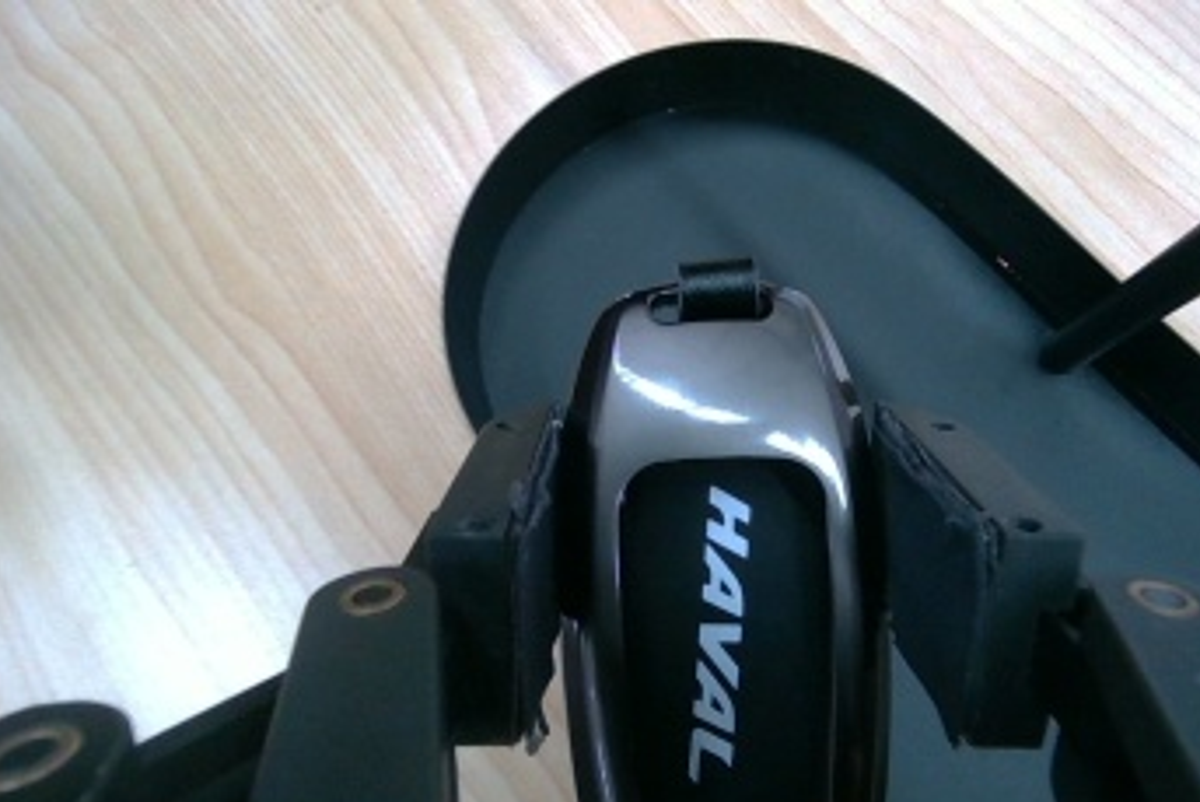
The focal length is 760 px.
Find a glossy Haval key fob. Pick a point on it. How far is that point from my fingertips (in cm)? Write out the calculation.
Where the fingertips would meet: at (713, 464), depth ≈ 11.2 cm
Glossy Haval key fob: at (722, 628), depth ≈ 8.7 cm
Forward = object depth − fingertip depth = 8.7 − 11.2 = -2.5 cm
Right of the fingertips ≈ -0.1 cm
Down from the fingertips ≈ 1.7 cm
Distance = √(forward² + right² + down²) = √((-2.5)² + (-0.1)² + 1.7²) = 3.0 cm
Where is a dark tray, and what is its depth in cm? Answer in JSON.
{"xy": [732, 148], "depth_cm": 24.3}
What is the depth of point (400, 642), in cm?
6.2
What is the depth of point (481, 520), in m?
0.074
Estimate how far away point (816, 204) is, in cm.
23.7
